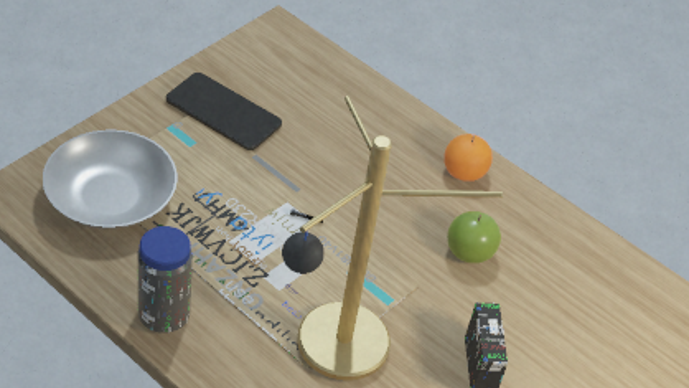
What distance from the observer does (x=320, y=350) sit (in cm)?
152.8

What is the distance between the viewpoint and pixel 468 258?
1.643 m

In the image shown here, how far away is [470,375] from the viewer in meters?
1.540

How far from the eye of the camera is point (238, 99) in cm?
182.0

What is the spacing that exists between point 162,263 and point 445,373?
1.211 feet

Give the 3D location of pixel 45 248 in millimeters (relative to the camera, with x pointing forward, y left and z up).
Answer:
(1607, 379, -69)

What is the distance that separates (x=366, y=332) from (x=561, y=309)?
0.258 m

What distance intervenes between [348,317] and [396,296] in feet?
0.425

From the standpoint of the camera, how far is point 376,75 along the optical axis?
1.905 meters

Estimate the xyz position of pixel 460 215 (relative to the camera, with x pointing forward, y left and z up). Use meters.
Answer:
(1.657, -0.147, -0.028)

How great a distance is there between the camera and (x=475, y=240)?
1.630 m

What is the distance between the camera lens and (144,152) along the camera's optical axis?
5.603 feet

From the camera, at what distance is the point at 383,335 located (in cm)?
155.5

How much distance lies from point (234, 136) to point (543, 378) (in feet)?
1.749
